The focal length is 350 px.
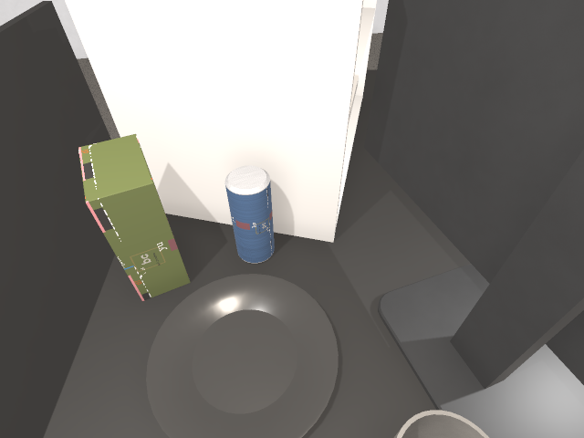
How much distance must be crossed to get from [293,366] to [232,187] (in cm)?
21.0

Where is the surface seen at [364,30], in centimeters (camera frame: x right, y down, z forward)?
(12.3, -31.9, 58.8)

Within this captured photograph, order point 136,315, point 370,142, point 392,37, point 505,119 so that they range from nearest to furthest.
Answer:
1. point 505,119
2. point 392,37
3. point 136,315
4. point 370,142

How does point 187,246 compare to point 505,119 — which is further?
point 187,246

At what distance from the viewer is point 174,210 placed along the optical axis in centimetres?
54.6

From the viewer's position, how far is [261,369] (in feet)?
1.243

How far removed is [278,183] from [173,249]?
0.154 m

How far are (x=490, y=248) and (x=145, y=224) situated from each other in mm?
350

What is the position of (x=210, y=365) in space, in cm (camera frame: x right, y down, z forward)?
(-9.0, 16.1, 38.2)

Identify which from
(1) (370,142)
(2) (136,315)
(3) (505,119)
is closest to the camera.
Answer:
(3) (505,119)

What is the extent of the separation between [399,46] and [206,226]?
0.356m

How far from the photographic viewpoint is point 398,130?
1.407ft

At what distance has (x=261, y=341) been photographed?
0.401 meters

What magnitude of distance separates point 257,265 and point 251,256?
2.0cm

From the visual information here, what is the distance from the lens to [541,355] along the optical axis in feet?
1.253

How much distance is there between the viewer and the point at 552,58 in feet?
0.788

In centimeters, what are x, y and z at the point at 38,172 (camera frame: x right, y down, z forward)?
(-54.2, -10.1, 74.3)

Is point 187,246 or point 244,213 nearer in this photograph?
point 244,213

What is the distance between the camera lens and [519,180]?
288 mm

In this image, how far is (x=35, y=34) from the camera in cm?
74.9

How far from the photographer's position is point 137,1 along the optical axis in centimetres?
33.6

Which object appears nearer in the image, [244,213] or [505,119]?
[505,119]

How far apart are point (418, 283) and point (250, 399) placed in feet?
0.812
